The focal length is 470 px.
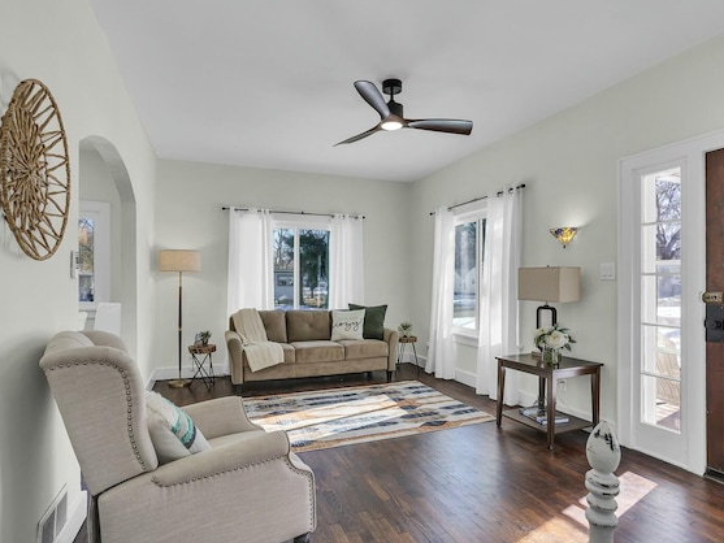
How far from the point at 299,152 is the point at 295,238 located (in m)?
1.41

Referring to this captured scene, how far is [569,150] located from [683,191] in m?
1.16

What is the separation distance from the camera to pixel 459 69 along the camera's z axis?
132 inches

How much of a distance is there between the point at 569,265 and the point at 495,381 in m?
1.50

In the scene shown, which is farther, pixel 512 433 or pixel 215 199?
pixel 215 199

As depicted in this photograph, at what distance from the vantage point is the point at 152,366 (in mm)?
5505

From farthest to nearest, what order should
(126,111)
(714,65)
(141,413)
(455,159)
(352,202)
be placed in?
(352,202) → (455,159) → (126,111) → (714,65) → (141,413)

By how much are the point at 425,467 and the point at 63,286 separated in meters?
2.40

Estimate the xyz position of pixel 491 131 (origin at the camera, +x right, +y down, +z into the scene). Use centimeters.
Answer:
(132, -142, 472)

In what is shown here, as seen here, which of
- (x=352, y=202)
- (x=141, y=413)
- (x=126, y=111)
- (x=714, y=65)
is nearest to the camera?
(x=141, y=413)

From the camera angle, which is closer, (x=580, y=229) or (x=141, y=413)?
(x=141, y=413)

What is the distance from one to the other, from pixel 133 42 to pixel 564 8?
2.64 metres

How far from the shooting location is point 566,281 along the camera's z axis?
3.69 meters

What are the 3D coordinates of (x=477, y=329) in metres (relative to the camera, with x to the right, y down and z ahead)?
(1.37, 0.69, 5.52)

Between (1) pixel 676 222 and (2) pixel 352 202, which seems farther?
(2) pixel 352 202

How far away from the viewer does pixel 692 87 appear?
3.05 m

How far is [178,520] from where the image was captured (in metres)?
1.75

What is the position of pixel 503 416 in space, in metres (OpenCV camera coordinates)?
(1.20, 1.23, 3.94)

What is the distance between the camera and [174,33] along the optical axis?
2.91 meters

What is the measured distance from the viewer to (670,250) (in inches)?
128

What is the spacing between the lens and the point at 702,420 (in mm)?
2972

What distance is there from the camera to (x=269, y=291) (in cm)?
626

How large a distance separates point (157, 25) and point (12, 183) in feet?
5.56
